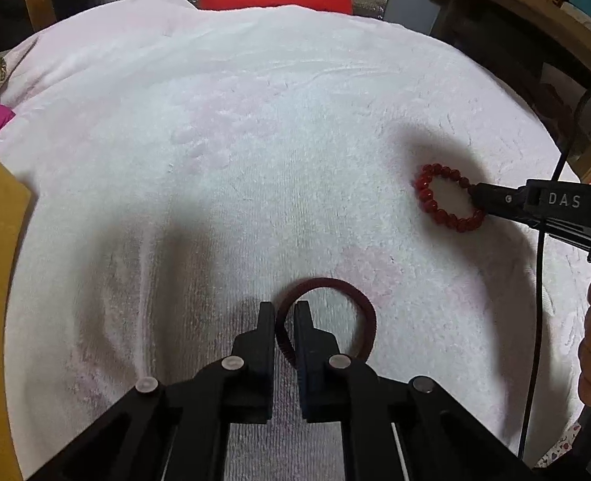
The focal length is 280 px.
Q: Of the two, pixel <404, 38> and pixel <340, 332>, which one is farther back?
Options: pixel <404, 38> | pixel <340, 332>
A: pixel <404, 38>
Q: Length of the straight line joining pixel <381, 154> and pixel <221, 214>?
Options: 22.2 in | 8.2 in | 5.0 in | 13.5 in
A: 5.0 in
Q: Give me the depth of pixel <381, 154>.
Options: 7.7 in | 4.1 in
A: 7.7 in
Q: How far away does pixel <508, 252> sit from the point where this was shot?
Options: 6.7 in | 10.6 in | 26.8 in | 16.9 in
A: 6.7 in
Q: Which sits further from the lens, pixel <221, 214> or pixel <161, 279>?
Options: pixel <221, 214> | pixel <161, 279>
A: pixel <221, 214>
Q: Say the depth of pixel <348, 324>.
Options: 5.3 in | 7.5 in | 10.5 in
A: 5.3 in
Q: How long would a straight line from pixel <404, 38> to pixel <508, 252> be?
Options: 68.5 in | 18.4 in | 35.5 in
A: 18.4 in
